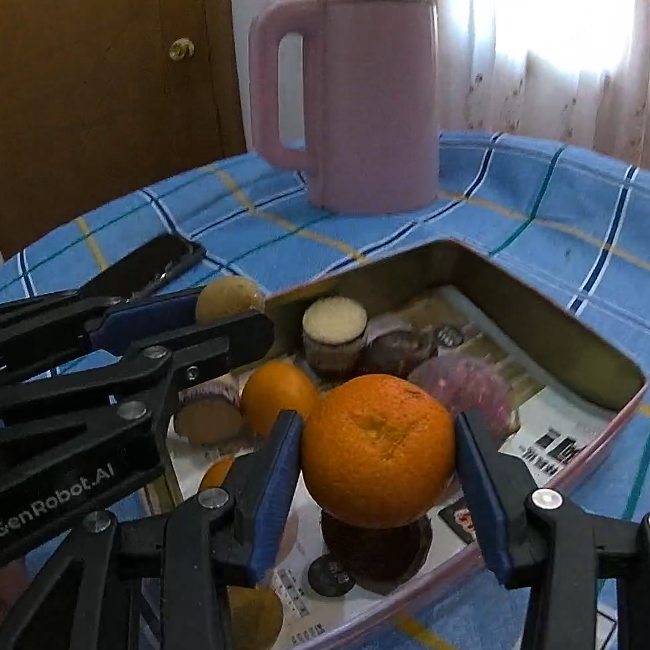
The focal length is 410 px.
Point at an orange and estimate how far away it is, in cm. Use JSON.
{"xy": [379, 440], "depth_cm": 10.1}
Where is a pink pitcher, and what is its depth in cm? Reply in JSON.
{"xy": [372, 130], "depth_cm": 33.4}
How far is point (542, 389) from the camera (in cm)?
20.1
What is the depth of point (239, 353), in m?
0.131
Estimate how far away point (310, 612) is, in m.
0.119
